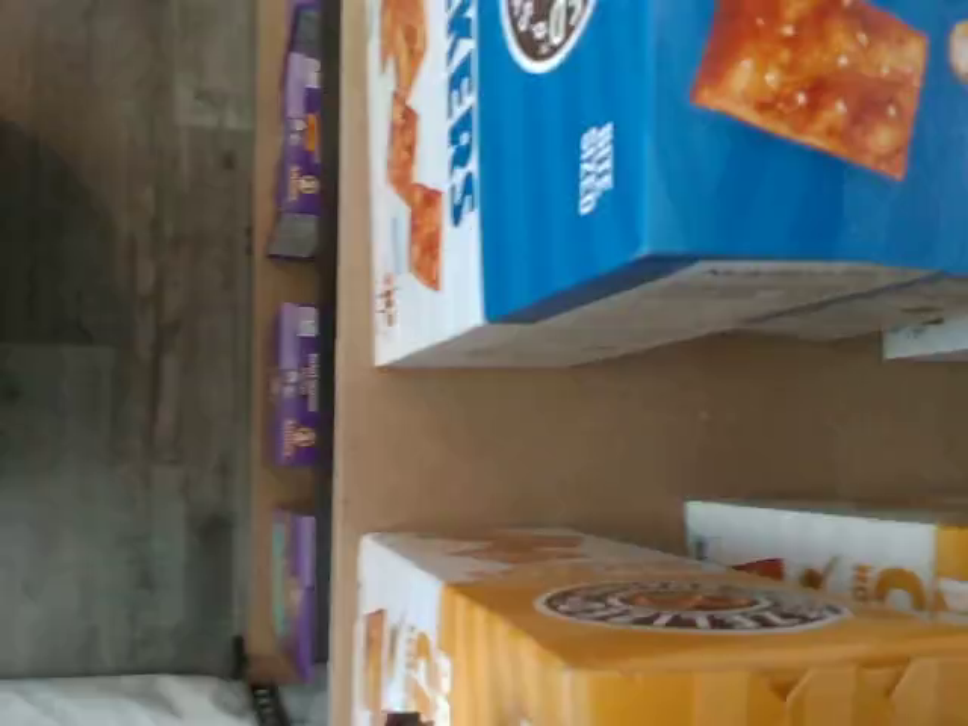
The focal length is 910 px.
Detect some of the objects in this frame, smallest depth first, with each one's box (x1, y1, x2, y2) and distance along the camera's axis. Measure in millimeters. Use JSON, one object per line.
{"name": "blue snack box", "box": [368, 0, 968, 366], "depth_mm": 162}
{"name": "white and orange box", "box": [687, 501, 968, 623], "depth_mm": 241}
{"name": "purple box", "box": [271, 302, 321, 467], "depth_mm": 763}
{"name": "purple box", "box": [268, 0, 322, 259], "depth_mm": 782}
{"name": "purple box", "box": [272, 510, 318, 681], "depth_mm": 795}

